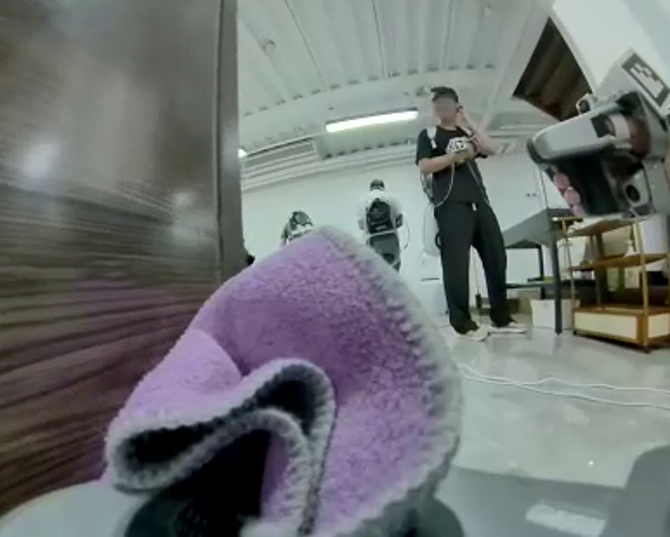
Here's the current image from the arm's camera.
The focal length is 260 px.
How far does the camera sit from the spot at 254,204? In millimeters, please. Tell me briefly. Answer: Along the camera's viewing axis, the spot at 254,204 is 4919 mm out.
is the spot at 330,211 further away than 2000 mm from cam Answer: yes
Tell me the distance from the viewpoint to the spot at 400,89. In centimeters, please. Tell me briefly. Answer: From the lens, the spot at 400,89 is about 316.7 cm away.
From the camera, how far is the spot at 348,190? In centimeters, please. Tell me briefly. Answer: The spot at 348,190 lies at roughly 467.7 cm from the camera.
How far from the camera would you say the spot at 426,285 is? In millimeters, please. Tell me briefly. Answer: In this image, the depth of the spot at 426,285 is roughly 3877 mm.
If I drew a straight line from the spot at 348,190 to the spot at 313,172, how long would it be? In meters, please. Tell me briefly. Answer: The spot at 348,190 and the spot at 313,172 sit about 0.688 m from each other.
